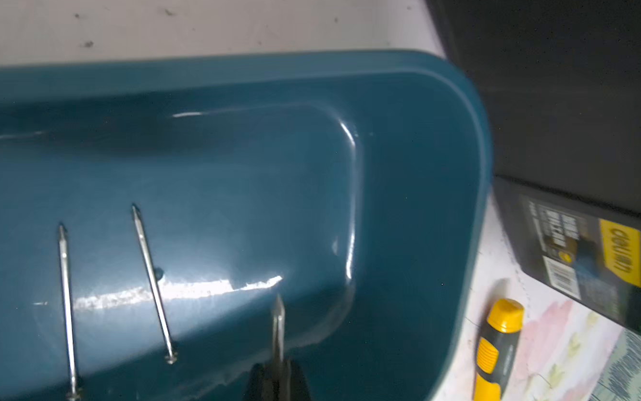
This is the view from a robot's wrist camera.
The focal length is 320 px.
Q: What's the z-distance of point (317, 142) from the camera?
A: 6.1 in
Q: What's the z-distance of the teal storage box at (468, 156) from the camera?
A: 4.9 in
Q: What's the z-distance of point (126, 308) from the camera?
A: 5.1 in
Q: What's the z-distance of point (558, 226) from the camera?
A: 8.9 in
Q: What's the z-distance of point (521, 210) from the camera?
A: 9.5 in
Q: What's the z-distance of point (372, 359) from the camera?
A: 7.2 in
